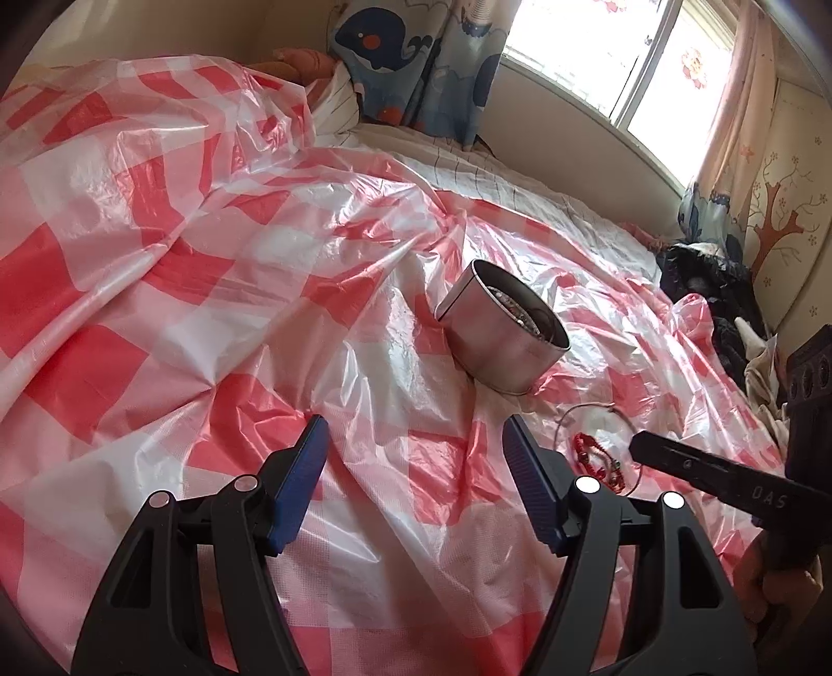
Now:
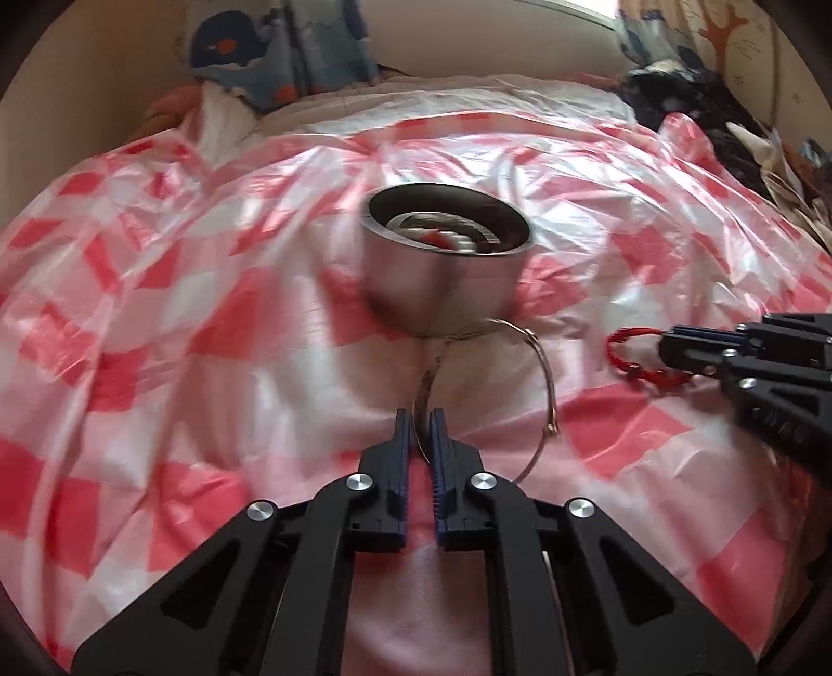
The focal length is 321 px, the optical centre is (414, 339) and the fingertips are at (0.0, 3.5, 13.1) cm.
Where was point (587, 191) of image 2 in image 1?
[602, 329]
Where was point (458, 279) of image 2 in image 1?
[515, 350]
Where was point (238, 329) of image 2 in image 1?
[352, 303]
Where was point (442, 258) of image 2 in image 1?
[520, 332]
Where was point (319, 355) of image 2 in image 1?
[405, 354]
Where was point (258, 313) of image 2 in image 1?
[368, 300]
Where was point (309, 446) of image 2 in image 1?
[388, 418]
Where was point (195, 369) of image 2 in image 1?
[306, 312]
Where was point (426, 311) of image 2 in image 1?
[482, 360]
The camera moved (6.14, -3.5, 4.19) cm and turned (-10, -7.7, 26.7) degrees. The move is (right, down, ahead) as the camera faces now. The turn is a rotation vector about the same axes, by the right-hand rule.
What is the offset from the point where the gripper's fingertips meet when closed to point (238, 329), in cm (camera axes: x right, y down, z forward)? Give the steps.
Match in image 1: (352, 303)
Lens distortion: too large to triangulate
Depth by eye ≈ 14.4 cm
Right of the camera ≈ -8.8 cm
Down from the camera ≈ -0.5 cm
From the fingertips = (right, down, depth) − fingertips = (-8.8, -0.5, 14.4) − (0.0, 3.5, 13.1) = (-8.8, -4.0, 1.3) cm
Between the fingers? no
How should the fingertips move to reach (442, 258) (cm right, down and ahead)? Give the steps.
Match in image 1: (520, 332)
Lens distortion: small
With the camera's turn undone = (520, 332) rotated by (10, 7.7, -26.7) degrees = (544, 213)
Disparity in x = 544 − 442 = 102 px
Pixels from centre = 544 − 414 = 130 px
Depth = (focal length × move right − pixels from centre × move ahead) / disparity = (321 × 6.14 − 130 × 4.19) / 102 = (1970.94 − 544.7) / 102 = 1426.24 / 102 = 14.0 cm
Right of the camera = (x − centre x) × depth / focal length = (442 − 414) × 14.0 / 321 = 1.2 cm
Down from the camera = (y − centre y) × depth / focal length = (258 − 339) × 14.0 / 321 = -3.5 cm
From the fingertips = (right, down, depth) − fingertips = (1.2, -3.5, 14.0) − (0.0, 3.5, 13.1) = (1.2, -7.0, 0.9) cm
Between the fingers? no
